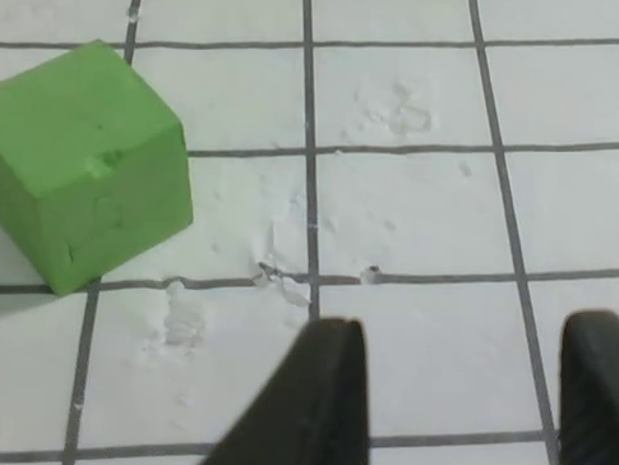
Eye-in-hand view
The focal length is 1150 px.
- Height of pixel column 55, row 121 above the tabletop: 4 cm
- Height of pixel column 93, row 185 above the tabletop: 3 cm
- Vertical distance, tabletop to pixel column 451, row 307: 0 cm
